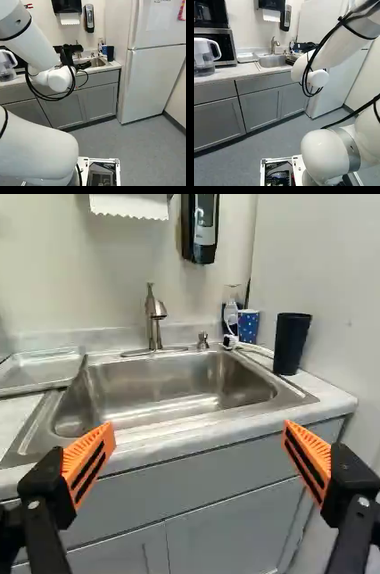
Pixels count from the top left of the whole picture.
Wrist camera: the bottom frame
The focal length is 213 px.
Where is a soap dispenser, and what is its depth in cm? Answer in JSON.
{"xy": [201, 210], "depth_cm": 70.2}
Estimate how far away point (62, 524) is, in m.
0.115
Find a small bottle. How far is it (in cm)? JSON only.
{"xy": [230, 303], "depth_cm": 88.4}
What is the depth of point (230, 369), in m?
0.812
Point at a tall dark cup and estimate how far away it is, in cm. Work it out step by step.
Location: (290, 342)
Edge pixels: (275, 342), (304, 345)
Span in pixels = √((304 - 275)² + (345 - 342)²) = 29 px
True span ≈ 7.9 cm
Depth = focal length · true span / span in pixels = 213 · 7.9 / 29 = 58.0 cm
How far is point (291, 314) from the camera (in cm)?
63.1
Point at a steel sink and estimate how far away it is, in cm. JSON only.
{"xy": [171, 388], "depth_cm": 84.3}
